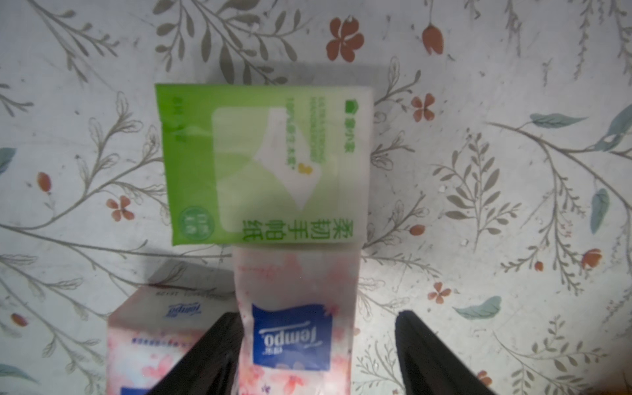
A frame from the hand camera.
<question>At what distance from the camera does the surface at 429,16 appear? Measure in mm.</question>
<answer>Close to 95 millimeters.</answer>
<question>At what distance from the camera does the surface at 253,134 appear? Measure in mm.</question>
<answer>Close to 73 millimeters.</answer>
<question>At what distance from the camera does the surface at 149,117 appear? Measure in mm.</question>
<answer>Close to 97 millimeters.</answer>
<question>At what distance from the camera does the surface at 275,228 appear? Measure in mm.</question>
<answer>Close to 79 millimeters.</answer>
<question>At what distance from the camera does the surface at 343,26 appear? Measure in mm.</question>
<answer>Close to 94 millimeters.</answer>
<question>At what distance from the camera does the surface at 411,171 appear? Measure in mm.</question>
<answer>Close to 108 millimeters.</answer>
